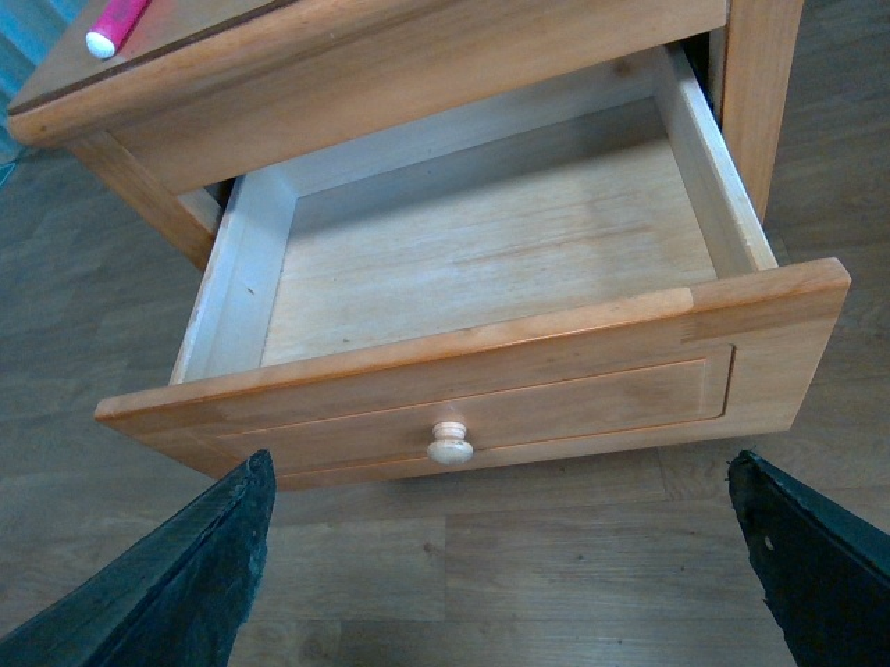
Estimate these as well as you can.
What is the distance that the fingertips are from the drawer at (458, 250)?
34.6 cm.
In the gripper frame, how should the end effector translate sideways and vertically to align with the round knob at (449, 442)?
Left by 0.6 cm, down by 12.5 cm.
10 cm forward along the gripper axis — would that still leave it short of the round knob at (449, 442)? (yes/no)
Yes.
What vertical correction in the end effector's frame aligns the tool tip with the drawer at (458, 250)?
Down by 8.7 cm.
